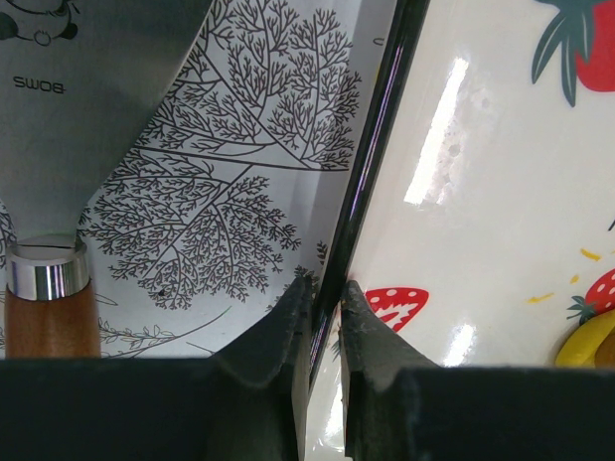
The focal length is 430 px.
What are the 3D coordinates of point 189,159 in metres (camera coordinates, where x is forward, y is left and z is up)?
(0.129, 0.035, 0.021)

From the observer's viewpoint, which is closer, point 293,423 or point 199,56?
point 293,423

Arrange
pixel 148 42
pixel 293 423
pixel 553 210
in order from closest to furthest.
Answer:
pixel 293 423, pixel 148 42, pixel 553 210

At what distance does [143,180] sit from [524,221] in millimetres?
135

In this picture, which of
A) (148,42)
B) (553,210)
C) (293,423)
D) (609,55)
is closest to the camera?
(293,423)

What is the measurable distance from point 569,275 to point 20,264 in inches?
7.94

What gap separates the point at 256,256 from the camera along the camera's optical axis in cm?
15.1

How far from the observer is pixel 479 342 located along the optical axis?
18.8 cm

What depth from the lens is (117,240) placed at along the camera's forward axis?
0.452 ft

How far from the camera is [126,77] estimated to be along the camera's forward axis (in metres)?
0.111

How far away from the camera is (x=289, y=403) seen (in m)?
0.078

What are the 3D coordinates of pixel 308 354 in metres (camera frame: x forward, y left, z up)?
(0.124, 0.000, -0.036)

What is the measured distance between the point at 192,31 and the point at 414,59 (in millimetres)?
61

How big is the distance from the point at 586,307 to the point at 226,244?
0.553ft

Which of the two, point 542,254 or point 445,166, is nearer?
point 445,166

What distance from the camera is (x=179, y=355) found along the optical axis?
0.540 ft

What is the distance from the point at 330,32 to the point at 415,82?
2.9 cm

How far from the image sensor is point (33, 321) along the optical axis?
0.121 metres

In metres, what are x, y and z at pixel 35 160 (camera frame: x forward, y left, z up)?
(0.114, 0.071, 0.018)

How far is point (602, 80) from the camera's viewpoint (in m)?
0.135

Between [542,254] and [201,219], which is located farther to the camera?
[542,254]

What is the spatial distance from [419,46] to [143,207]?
95mm

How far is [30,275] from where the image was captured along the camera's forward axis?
0.119 m
